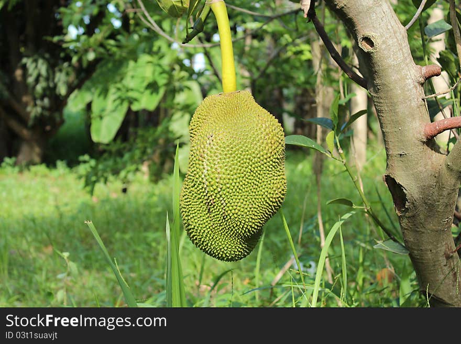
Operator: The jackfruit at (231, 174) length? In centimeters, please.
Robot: 32.6 cm
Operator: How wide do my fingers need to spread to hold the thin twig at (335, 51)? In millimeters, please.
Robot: 17 mm
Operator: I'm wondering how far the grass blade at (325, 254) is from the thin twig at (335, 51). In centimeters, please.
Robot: 47.1 cm
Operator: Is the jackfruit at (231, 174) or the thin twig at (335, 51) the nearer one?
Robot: the jackfruit
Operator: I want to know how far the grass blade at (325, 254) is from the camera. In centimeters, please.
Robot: 181.9 cm
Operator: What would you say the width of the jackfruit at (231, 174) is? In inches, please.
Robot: 7.4 in
